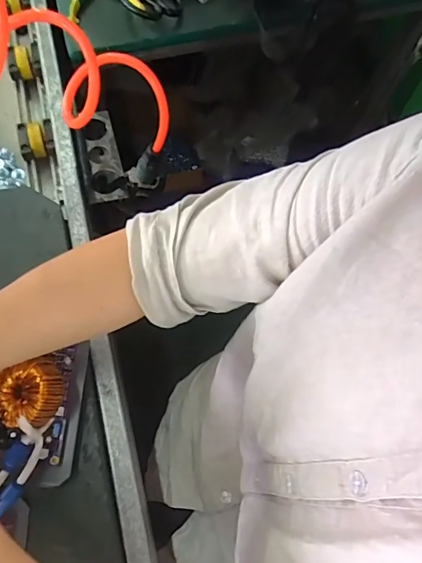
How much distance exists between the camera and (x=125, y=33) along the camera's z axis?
609mm

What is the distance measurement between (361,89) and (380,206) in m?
0.926

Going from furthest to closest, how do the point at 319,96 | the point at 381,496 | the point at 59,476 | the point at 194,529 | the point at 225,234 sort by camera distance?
the point at 319,96, the point at 194,529, the point at 59,476, the point at 225,234, the point at 381,496

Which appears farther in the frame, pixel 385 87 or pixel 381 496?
pixel 385 87

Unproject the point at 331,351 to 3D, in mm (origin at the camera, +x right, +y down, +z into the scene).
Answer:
(75, 46, 293)

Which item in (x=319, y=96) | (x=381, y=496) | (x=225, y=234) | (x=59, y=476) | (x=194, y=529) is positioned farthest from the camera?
(x=319, y=96)

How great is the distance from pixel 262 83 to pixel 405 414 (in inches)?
37.59

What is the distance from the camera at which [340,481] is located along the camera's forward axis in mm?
293

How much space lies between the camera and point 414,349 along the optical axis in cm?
24.2

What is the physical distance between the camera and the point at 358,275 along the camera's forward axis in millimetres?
271

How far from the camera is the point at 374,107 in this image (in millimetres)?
1132

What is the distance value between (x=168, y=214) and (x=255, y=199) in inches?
2.87

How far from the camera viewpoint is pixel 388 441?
26.4 centimetres

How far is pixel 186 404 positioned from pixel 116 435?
0.427ft

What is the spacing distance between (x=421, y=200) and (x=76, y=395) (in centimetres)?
34.9

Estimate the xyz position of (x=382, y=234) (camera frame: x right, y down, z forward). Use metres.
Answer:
(0.093, -0.026, 0.257)

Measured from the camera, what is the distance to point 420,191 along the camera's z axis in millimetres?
243

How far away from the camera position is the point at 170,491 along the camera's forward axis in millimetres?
519

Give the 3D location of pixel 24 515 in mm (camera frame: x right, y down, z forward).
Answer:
(-174, 218, 382)

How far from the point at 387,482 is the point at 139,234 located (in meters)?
0.233

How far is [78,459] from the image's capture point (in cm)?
41.1

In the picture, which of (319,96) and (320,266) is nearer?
(320,266)

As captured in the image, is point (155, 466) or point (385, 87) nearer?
point (155, 466)
